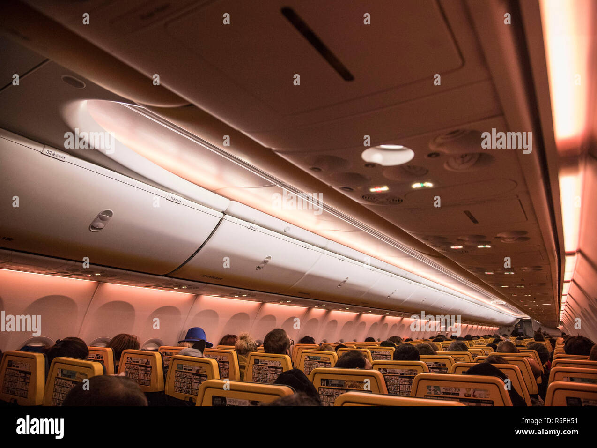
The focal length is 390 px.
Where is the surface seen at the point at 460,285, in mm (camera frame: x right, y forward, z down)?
(6943, 16583, 2639)

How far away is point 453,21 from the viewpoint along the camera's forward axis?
1866 millimetres

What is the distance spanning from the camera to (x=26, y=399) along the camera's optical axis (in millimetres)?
2961

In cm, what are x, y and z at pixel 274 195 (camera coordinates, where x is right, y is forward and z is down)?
(-39, 639, -47)

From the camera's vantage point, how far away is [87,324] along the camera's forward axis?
8.03m

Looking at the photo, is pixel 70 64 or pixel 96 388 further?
pixel 70 64

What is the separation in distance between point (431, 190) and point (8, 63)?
4.03m

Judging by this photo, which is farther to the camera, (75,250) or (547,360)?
(547,360)

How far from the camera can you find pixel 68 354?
4.23 metres

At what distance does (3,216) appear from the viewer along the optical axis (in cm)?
412

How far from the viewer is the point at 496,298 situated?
2072 cm

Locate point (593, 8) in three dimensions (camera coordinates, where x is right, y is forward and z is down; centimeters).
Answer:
(177, 232, -129)

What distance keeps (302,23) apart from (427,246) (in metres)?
8.13

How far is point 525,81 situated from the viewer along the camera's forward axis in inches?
101

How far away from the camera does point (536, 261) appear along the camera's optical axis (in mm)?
8672

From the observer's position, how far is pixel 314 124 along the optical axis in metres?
2.89

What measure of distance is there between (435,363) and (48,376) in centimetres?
403

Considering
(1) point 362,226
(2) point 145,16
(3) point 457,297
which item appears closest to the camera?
(2) point 145,16

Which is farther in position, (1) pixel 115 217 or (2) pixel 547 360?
(2) pixel 547 360

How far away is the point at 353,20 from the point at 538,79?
1420 mm

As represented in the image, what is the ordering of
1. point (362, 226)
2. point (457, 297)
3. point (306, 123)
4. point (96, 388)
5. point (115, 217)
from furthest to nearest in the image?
point (457, 297) → point (362, 226) → point (115, 217) → point (306, 123) → point (96, 388)

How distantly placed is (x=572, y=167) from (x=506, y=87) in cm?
304

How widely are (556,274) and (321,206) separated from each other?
8.07m
